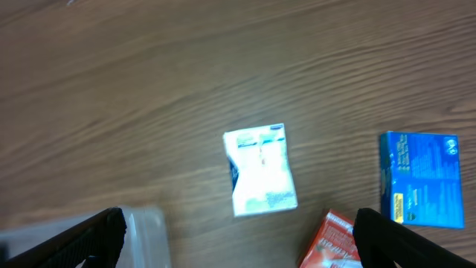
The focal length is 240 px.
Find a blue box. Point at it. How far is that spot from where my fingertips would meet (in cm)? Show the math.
Where the fingertips would meet: pixel (235, 221), depth ≈ 9.5 cm
Blue box: pixel (422, 196), depth ≈ 28.9 cm
Forward = object depth - fingertip depth = 28.9 - 9.5 = 19.4 cm
Right of the fingertips ≈ 22.6 cm
Down from the fingertips ≈ 4.2 cm
Distance = sqrt(forward^2 + right^2 + down^2) = sqrt(19.4^2 + 22.6^2 + 4.2^2) = 30.1 cm
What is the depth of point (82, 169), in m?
0.38
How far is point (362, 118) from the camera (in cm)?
34.4
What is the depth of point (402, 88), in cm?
34.4
